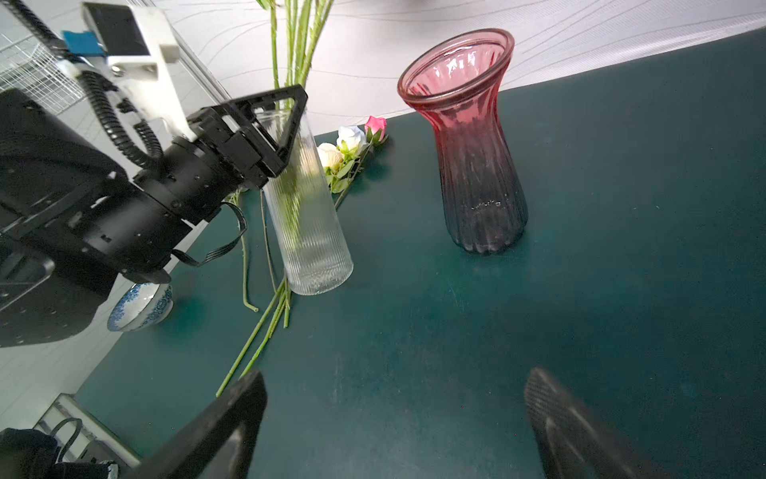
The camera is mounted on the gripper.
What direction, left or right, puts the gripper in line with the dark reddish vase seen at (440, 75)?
Right, judging by the image.
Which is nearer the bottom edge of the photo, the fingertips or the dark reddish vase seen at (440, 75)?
The fingertips are closer to the bottom edge than the dark reddish vase seen at (440, 75).
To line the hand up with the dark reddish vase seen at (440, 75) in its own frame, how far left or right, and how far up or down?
The alignment correction needed for the dark reddish vase seen at (440, 75) in the gripper's own frame is 4.7 centimetres right and 10.1 centimetres up.
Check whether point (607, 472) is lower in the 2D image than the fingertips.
Yes.
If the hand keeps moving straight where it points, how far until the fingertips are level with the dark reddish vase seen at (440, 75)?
The dark reddish vase seen at (440, 75) is 24.7 centimetres ahead.
